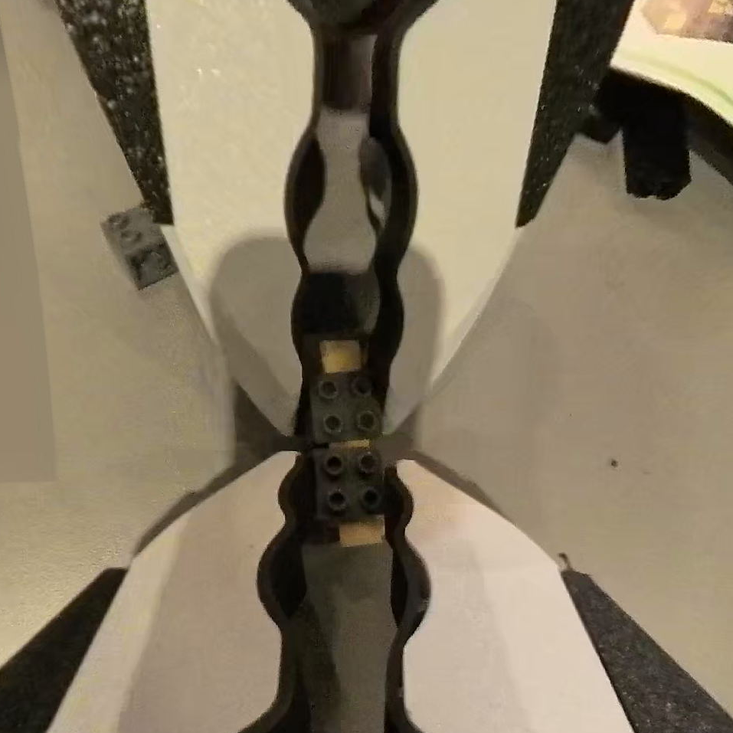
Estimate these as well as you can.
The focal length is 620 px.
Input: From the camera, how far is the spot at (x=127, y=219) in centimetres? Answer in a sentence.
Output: Relative to the camera, the spot at (x=127, y=219) sits at a depth of 16.1 cm.
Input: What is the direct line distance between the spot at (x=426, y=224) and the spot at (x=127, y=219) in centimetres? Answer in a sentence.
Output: The segment joining the spot at (x=426, y=224) and the spot at (x=127, y=219) has a length of 7.7 cm.
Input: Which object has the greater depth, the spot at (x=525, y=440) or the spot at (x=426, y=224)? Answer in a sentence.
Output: From the camera's viewpoint, the farther of the spot at (x=525, y=440) and the spot at (x=426, y=224) is the spot at (x=525, y=440).
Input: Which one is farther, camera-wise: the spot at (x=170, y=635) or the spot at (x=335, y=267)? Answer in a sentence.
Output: Measured from the camera, the farther of the spot at (x=170, y=635) and the spot at (x=335, y=267) is the spot at (x=335, y=267).
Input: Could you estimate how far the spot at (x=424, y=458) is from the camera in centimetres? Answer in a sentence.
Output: Seen from the camera, the spot at (x=424, y=458) lies at a depth of 16.6 cm.
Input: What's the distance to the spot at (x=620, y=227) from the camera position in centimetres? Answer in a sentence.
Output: The camera sees the spot at (x=620, y=227) at a depth of 20.2 cm.
